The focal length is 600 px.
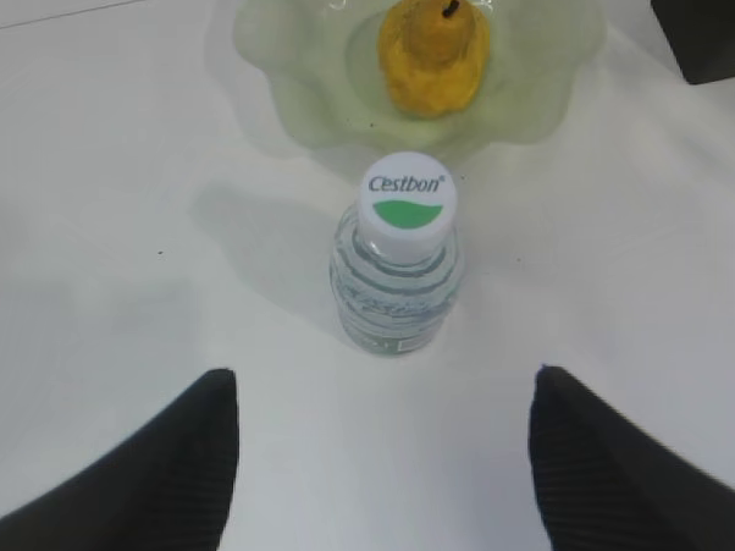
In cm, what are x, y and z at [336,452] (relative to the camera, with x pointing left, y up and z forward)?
(1.7, -9.7, 33.5)

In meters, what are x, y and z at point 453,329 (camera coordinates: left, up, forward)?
(-0.051, -0.032, 0.354)

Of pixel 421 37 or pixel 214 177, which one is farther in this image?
pixel 214 177

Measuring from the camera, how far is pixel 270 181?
0.381m

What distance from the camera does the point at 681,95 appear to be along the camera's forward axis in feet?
1.300

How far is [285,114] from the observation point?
349 mm

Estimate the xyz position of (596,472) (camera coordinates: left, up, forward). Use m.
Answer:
(-0.034, -0.029, 0.090)

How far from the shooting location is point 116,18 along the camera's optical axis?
16.35 inches

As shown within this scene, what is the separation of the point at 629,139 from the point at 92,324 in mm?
352

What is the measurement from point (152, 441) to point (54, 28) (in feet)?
1.377

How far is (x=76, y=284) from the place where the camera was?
1.192ft

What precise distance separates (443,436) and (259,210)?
0.572 feet

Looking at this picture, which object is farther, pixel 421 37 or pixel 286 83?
pixel 286 83

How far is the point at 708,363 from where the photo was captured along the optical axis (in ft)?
1.139

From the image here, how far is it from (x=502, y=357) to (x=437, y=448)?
64mm

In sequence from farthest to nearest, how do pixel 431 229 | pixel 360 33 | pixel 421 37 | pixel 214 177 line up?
pixel 360 33 → pixel 214 177 → pixel 421 37 → pixel 431 229

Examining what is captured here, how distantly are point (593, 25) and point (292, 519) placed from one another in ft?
1.076

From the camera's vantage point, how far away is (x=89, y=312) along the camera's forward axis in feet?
1.175

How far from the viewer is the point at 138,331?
35.5 cm

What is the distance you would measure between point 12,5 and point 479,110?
0.333 meters

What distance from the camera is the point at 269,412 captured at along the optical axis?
0.341m

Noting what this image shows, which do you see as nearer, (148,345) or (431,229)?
(431,229)

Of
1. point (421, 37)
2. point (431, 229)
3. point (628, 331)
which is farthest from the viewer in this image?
point (628, 331)
